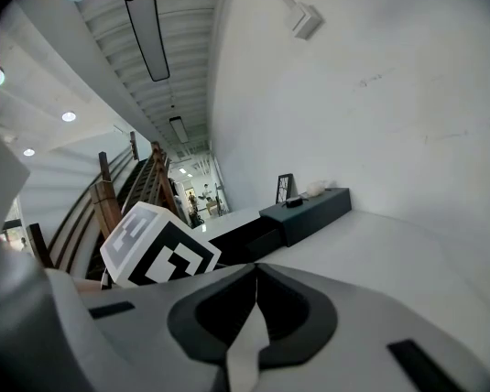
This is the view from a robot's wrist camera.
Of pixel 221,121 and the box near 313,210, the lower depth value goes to the box near 313,210.
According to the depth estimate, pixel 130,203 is 1333 millimeters from the camera.
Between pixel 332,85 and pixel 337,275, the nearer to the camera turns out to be pixel 337,275.
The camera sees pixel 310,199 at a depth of 366 millimeters.
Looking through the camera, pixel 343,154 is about 320 millimeters away.
